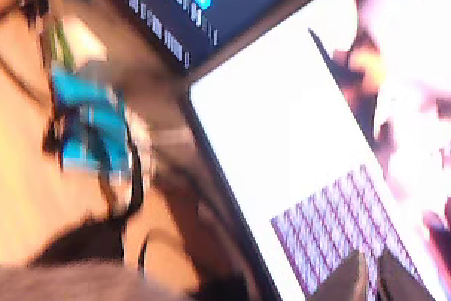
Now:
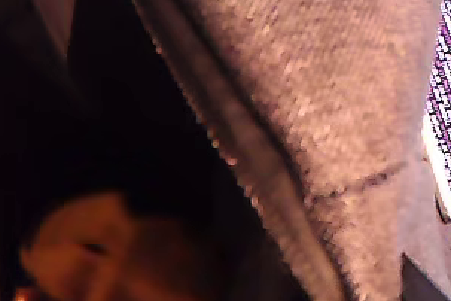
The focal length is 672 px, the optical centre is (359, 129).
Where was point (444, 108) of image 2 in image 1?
out of view
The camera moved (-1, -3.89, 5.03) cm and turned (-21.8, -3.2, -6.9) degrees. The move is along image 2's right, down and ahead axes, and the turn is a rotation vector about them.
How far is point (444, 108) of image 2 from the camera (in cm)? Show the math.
Same point in image 1: out of view, so can't triangulate
Depth by eye: about 56.5 cm
